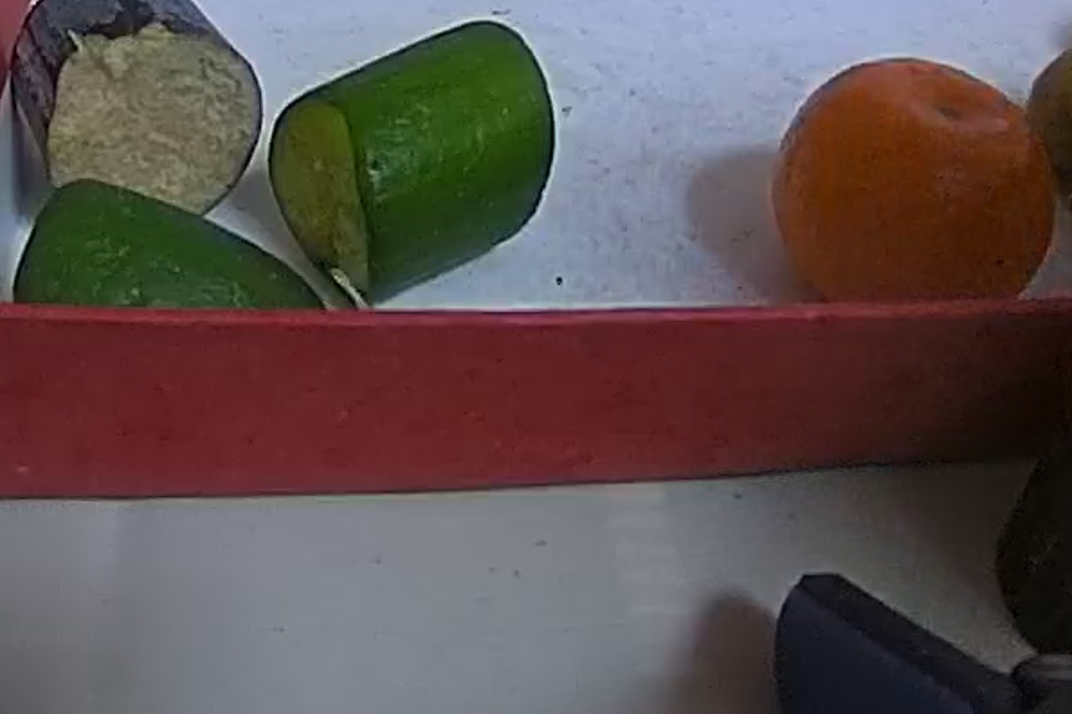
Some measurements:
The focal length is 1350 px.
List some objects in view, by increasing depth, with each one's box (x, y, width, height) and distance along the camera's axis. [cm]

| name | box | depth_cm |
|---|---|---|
| green cucumber piece | [13, 178, 310, 132] | 16.0 |
| orange fruit | [773, 58, 283, 243] | 17.8 |
| green cucumber piece | [268, 20, 287, 281] | 18.0 |

